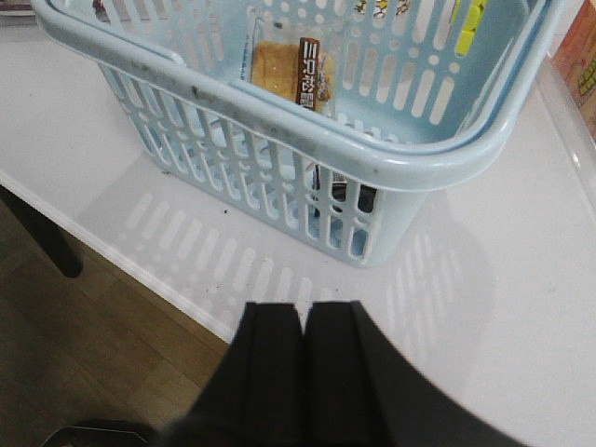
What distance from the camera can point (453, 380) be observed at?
1.138ft

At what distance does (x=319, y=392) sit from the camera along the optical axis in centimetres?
8.2

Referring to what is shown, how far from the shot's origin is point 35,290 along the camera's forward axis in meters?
1.254

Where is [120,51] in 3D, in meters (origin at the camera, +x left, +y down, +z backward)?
(0.101, -0.093, -0.267)

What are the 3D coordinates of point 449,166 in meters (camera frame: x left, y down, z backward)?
(-0.074, -0.022, -0.222)

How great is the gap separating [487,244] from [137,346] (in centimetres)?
100.0

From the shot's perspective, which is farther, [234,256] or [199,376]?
[199,376]

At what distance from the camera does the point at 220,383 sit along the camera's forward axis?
0.275 ft

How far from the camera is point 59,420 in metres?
1.073

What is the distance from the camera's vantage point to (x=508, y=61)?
0.863ft

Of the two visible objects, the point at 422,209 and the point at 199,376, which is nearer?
the point at 422,209

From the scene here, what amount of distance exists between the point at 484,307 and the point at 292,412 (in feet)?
1.128

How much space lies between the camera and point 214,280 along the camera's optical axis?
1.278ft

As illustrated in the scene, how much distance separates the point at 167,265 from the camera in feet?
1.301

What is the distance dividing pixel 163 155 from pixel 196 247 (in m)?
0.090

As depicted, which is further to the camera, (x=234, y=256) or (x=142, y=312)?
(x=142, y=312)

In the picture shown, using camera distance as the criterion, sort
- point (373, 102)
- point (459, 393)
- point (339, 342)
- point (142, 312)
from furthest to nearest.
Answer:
point (142, 312) → point (373, 102) → point (459, 393) → point (339, 342)

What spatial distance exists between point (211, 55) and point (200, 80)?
0.832 feet

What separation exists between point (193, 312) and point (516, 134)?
369mm

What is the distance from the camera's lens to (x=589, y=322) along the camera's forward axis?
14.61 inches

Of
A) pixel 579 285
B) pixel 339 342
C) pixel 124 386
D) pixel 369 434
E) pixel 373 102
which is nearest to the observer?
pixel 369 434

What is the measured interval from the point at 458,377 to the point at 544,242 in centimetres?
15.2

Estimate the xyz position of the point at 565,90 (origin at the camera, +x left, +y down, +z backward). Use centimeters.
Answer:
(-29.6, -13.3, -50.7)
